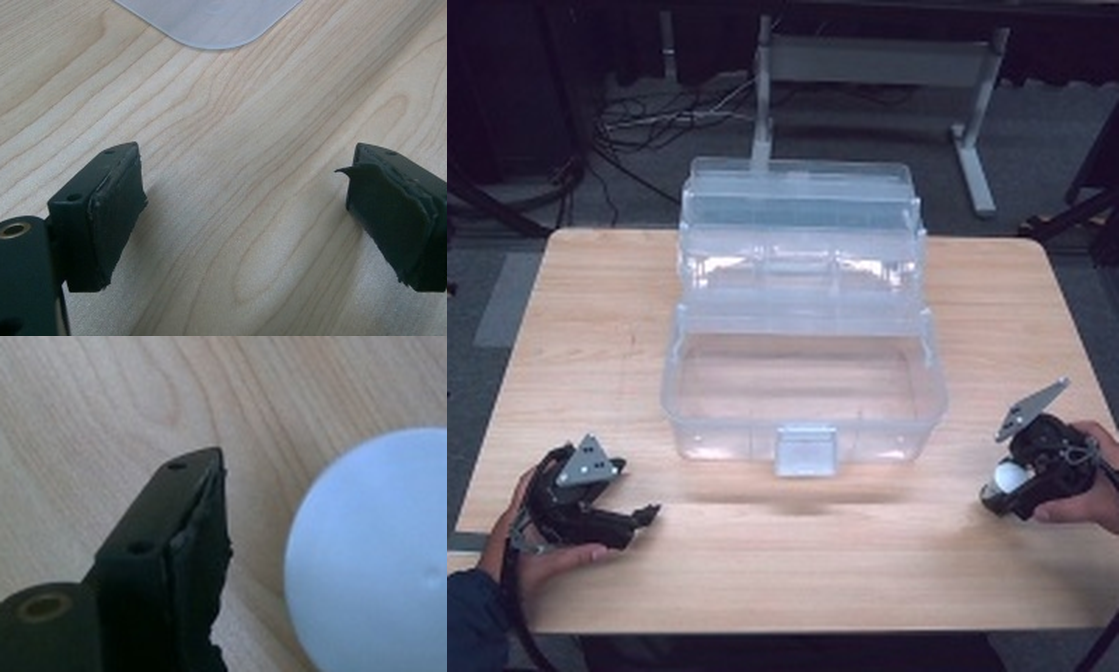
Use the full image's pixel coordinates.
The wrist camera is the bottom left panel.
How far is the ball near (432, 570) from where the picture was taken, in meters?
~0.087 m
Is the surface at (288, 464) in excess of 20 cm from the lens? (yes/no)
no
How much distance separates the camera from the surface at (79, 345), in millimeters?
~140 mm
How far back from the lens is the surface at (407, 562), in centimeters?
~8.8 cm
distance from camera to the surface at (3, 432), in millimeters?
~145 mm
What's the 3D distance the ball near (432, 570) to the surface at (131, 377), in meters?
~0.083 m
